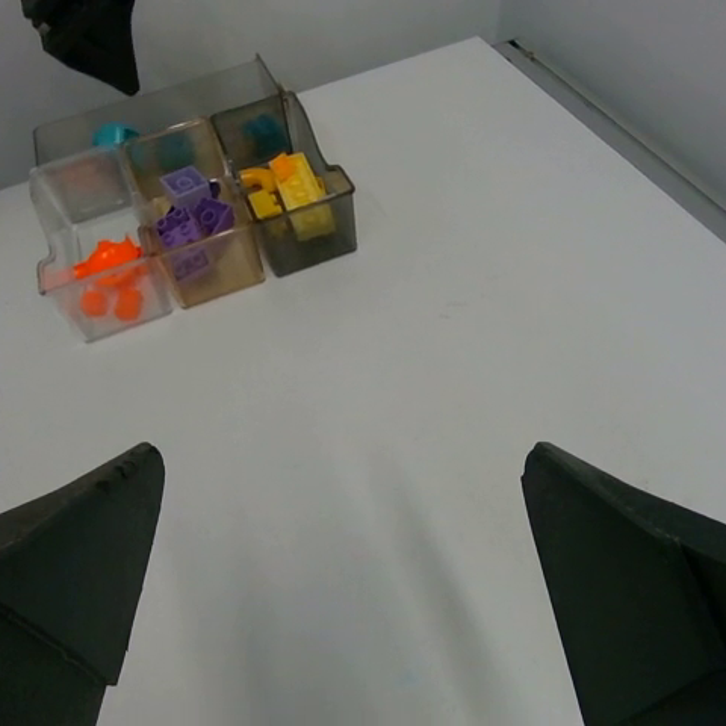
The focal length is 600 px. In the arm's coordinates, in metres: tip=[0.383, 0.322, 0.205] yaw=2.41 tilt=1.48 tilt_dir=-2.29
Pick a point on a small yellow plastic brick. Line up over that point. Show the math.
Small yellow plastic brick: pixel (268, 200)
Spot straight below the gripper: (382, 647)
Gap right in the picture ≈ -0.081 m
Gap up in the picture ≈ 0.341 m
Picture right, in the arm's axes = (cos(yaw), sin(yaw)) = (cos(2.41), sin(2.41)) = (-0.744, 0.668)
Picture up, in the arm's axes = (-sin(yaw), cos(yaw)) = (-0.668, -0.744)
Move = gap right × picture right + gap up × picture up = -0.081 × (-0.744, 0.668) + 0.341 × (-0.668, -0.744) = (-0.168, -0.308) m
Target = tip + move = (0.383, 0.322) + (-0.168, -0.308) = (0.215, 0.014) m
Distance to move = √((-0.168)² + (-0.308)²) = 0.351 m
Lined up before moving (within 0.02 m)? 0.351 ≥ 0.02, so no
